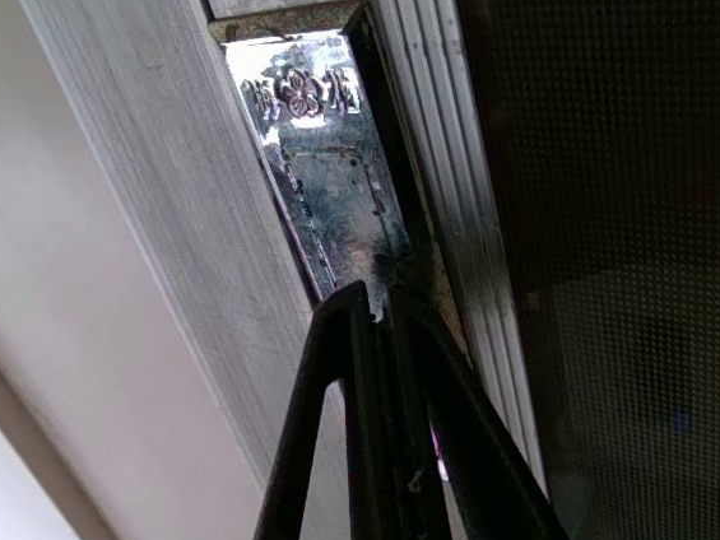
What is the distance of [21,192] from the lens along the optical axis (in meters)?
0.581

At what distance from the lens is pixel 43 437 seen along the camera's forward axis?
89.3cm

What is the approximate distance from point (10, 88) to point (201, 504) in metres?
0.432

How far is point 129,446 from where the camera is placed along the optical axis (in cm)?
77.7

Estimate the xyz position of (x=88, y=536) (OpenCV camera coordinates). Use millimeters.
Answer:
(-331, 325, 970)

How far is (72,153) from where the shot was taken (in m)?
0.517

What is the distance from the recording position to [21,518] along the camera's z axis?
104.1 centimetres

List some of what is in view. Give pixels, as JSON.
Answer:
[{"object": "shiny metal latch plate", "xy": [325, 161]}]

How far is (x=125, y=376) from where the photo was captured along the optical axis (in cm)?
67.9

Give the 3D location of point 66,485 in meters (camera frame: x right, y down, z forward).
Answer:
(-0.343, 0.251, 0.932)

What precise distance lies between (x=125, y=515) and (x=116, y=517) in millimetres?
25

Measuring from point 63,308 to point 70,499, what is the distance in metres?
0.379

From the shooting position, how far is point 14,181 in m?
0.576

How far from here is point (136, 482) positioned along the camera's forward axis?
82.0 centimetres
